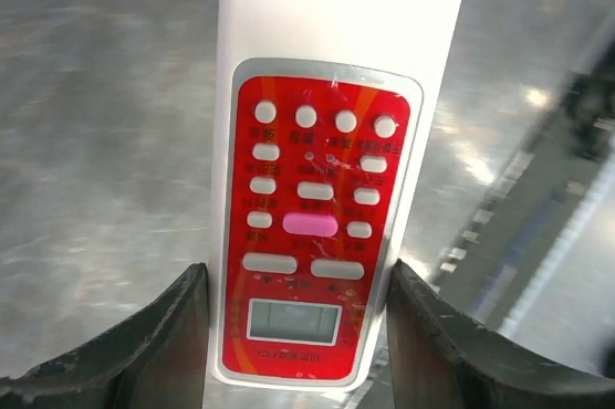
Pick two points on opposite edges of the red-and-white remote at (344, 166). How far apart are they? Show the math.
True size ≈ 5.2 cm
Edge pixels: (214, 161), (419, 169)
Size in the image = √((419 - 214)² + (169 - 161)²) = 205 px
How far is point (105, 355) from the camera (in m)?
0.08
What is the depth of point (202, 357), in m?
0.12
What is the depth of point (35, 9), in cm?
17.1
